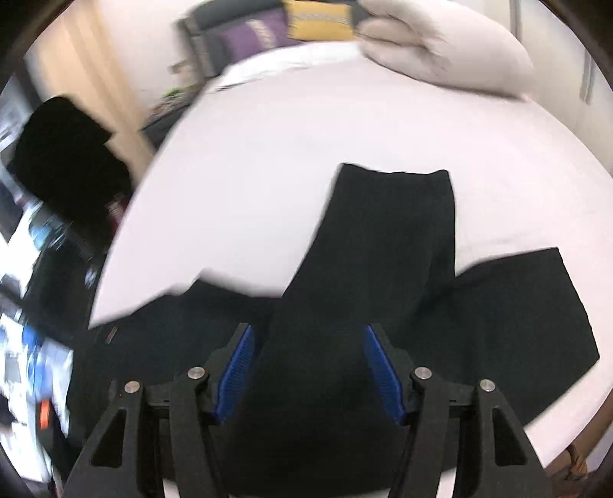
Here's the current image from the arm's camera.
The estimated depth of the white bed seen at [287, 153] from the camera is 16.8 inches.
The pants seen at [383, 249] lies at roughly 10.1 inches from the camera.
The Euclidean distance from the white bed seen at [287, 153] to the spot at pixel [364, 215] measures 9.5 inches.
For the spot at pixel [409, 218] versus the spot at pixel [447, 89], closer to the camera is the spot at pixel [409, 218].
